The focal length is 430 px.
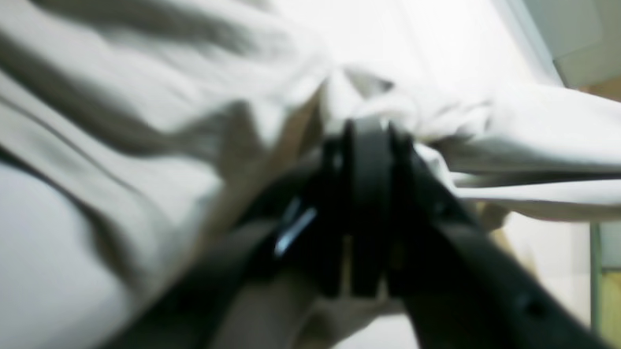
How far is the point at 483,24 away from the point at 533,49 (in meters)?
0.202

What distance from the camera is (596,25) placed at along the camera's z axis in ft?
2.335

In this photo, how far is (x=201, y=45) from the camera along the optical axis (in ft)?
0.774

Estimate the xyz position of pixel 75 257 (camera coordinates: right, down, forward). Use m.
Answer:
(-0.110, 0.039, 0.215)

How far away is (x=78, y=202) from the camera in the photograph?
21.1cm

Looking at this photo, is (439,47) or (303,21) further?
(439,47)

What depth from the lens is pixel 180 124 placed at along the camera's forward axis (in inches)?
8.94

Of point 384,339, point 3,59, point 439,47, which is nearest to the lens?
point 3,59

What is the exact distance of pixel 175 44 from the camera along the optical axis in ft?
0.762

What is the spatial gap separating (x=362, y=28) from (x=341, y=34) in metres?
0.034

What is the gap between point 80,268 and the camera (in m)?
0.216

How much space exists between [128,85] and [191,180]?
0.181ft

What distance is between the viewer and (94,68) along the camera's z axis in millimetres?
213

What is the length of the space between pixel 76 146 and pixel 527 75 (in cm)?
67.8

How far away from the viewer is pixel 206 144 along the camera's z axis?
0.236 metres

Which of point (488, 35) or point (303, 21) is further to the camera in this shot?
point (488, 35)

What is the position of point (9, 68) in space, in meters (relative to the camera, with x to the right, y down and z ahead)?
(-0.129, -0.046, 0.199)

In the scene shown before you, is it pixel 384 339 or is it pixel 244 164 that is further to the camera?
pixel 384 339

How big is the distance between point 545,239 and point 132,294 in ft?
2.041

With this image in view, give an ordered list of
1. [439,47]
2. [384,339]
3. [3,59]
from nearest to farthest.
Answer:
[3,59], [384,339], [439,47]

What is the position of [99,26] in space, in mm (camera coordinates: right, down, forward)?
(-101, -72, 219)

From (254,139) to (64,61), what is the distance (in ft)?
0.305

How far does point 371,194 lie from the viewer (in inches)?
3.81
